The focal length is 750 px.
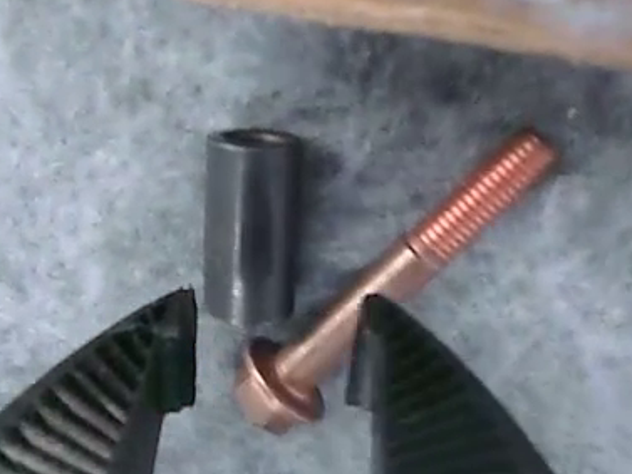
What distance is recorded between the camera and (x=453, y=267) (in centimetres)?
15.1

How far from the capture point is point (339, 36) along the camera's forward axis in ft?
0.459

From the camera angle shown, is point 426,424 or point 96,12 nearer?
point 426,424

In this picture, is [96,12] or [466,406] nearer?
[466,406]

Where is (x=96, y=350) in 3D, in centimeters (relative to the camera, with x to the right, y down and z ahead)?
(-3.3, 1.7, 11.2)

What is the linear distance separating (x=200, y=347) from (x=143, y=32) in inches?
2.63

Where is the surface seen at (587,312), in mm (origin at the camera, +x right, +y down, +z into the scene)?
(52, 14, 150)

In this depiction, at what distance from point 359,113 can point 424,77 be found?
1.4cm

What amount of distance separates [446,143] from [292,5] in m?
0.053

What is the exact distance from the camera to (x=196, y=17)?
0.142m

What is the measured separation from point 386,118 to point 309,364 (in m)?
0.051

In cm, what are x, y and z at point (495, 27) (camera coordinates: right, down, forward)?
(2.3, -2.7, 9.9)

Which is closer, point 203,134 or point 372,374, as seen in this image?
point 372,374

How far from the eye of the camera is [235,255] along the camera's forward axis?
0.468 feet

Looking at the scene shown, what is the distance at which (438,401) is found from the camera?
0.341ft

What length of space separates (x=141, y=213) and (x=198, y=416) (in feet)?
0.154

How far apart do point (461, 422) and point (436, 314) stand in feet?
0.180

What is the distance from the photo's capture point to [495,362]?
0.510 feet

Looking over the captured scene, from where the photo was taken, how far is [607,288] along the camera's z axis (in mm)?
148

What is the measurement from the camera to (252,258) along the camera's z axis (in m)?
0.143

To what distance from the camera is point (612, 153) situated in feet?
0.461
